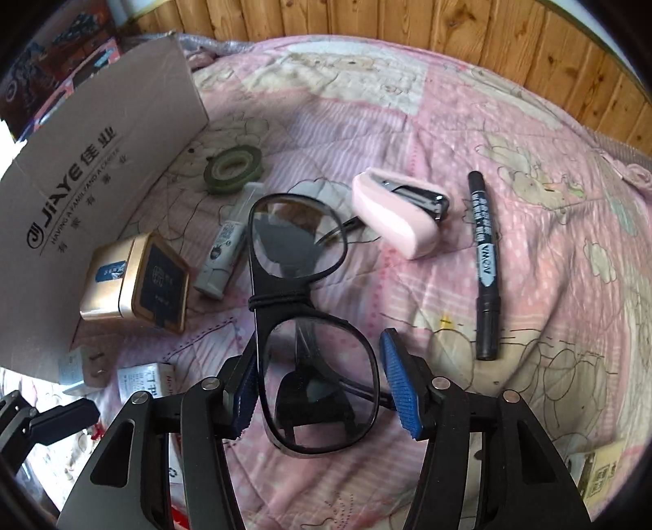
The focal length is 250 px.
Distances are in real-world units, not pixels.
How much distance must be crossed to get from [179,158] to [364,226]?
0.623ft

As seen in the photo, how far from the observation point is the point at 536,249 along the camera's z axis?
0.421 ft

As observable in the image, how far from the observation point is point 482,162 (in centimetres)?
17.0

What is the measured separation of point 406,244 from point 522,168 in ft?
0.576

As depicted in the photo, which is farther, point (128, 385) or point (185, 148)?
point (185, 148)

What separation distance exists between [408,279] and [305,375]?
0.244ft

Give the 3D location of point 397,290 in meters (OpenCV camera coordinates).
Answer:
(0.040, 0.011, 0.129)

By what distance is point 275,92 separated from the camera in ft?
0.776

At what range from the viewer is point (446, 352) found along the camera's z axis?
11.3 cm

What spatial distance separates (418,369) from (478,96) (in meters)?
0.361

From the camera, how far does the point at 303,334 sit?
10.6cm

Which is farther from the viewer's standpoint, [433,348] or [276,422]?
[433,348]

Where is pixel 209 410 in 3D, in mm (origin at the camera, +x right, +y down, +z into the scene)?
(-34, 43, 62)

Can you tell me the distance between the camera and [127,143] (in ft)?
0.458

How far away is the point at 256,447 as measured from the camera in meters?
0.098

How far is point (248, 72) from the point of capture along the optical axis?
28.3cm

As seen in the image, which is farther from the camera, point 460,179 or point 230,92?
point 230,92
